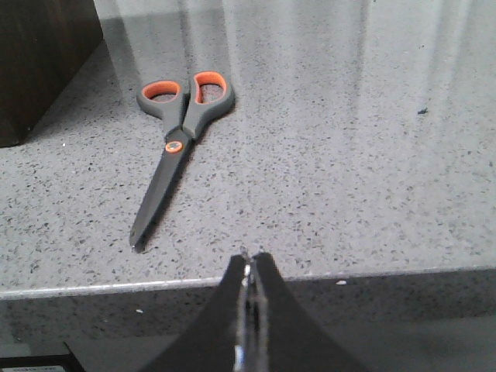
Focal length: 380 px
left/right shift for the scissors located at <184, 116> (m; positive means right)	-0.05
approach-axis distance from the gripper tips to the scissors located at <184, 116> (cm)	18
